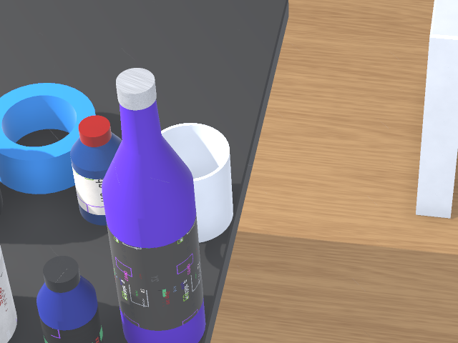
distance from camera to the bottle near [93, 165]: 1.3 meters.
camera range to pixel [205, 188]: 1.3 meters.
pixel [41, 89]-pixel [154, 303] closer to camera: Pixel [154, 303].
